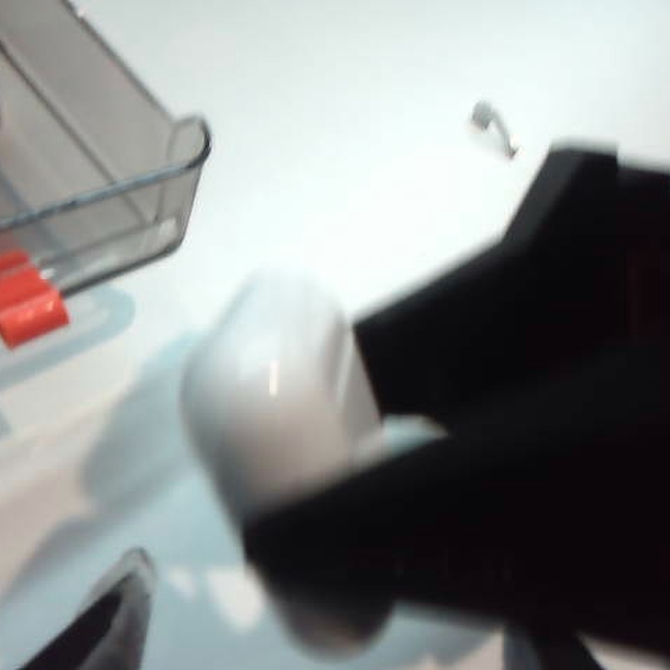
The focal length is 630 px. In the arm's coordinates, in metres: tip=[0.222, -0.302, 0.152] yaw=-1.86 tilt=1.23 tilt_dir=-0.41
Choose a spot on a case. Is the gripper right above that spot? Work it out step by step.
Case: pixel (279, 405)
Spot straight below the gripper: (319, 590)
Gap right in the picture ~ -0.014 m
Gap up in the picture ~ 0.012 m
Picture right, in the arm's axes = (cos(yaw), sin(yaw)) = (cos(-1.86), sin(-1.86)) = (-0.285, -0.958)
Picture up, in the arm's axes = (-sin(yaw), cos(yaw)) = (0.958, -0.285)
Move = gap right * picture right + gap up * picture up = -0.014 * (-0.285, -0.958) + 0.012 * (0.958, -0.285) = (0.015, 0.010) m
Goal = tip + move = (0.222, -0.302) + (0.015, 0.010) = (0.237, -0.292) m
Distance to move = sqrt(0.015**2 + 0.010**2) = 0.018 m
Lined up (within 0.02 m)? 0.018 < 0.02, so yes
